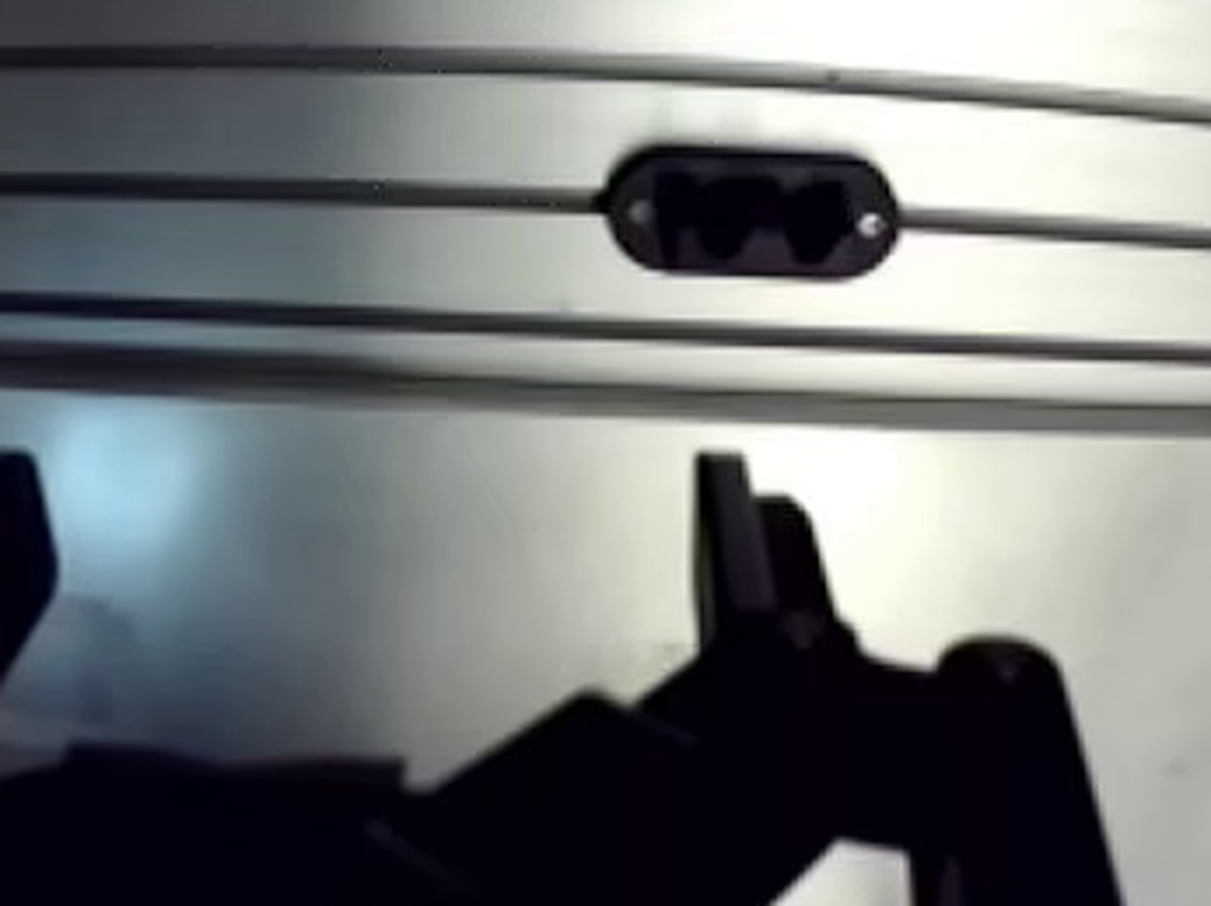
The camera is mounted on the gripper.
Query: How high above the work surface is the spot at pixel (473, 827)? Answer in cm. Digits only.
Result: 38.1
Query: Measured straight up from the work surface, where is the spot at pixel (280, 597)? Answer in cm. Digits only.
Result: 0.0
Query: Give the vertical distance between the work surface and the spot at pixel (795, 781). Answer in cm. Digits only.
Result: 35.9
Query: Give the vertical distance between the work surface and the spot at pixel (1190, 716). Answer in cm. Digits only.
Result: 0.0
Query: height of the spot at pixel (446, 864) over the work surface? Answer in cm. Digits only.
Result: 38.5
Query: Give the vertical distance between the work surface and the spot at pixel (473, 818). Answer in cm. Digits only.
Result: 38.0
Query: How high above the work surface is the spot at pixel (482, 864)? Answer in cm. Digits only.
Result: 38.5
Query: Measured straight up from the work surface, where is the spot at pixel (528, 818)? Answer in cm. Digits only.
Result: 37.9
